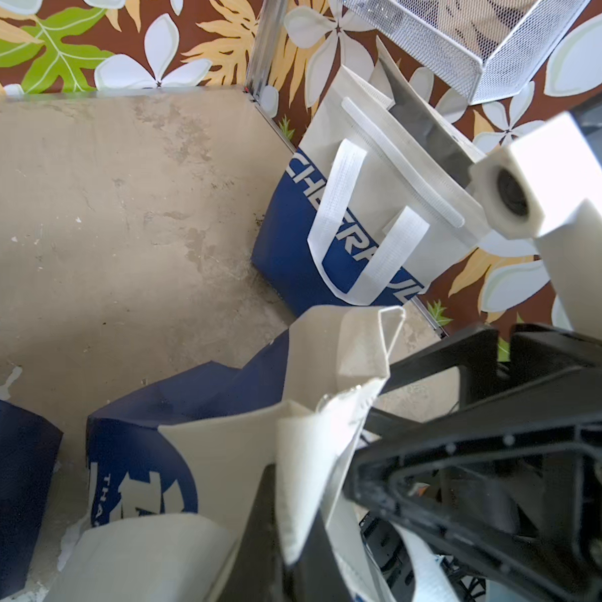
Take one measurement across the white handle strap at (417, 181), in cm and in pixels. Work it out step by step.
Physical size ≈ 15.3 cm
Edges: (342, 101), (460, 227)
Size in the image = √((460 − 342)² + (227 − 101)²) = 173 px
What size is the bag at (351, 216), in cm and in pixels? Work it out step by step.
Physical size ≈ 18.9 cm
Edges: (297, 151), (416, 294)
Size in the image = √((416 − 297)² + (294 − 151)²) = 186 px
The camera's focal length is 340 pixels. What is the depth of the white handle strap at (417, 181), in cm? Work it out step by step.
Depth = focal length × physical size ÷ size in the image = 340 × 15.3 ÷ 173 = 30.1 cm
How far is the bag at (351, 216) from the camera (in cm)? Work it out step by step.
Depth = focal length × physical size ÷ size in the image = 340 × 18.9 ÷ 186 = 34.5 cm
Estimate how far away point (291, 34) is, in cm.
68.2
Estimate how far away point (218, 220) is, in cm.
52.3
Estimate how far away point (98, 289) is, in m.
0.404
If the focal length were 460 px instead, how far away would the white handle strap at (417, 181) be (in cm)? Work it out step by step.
Depth = focal length × physical size ÷ size in the image = 460 × 15.3 ÷ 173 = 40.7 cm
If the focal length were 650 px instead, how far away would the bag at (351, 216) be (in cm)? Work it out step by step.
Depth = focal length × physical size ÷ size in the image = 650 × 18.9 ÷ 186 = 66.0 cm
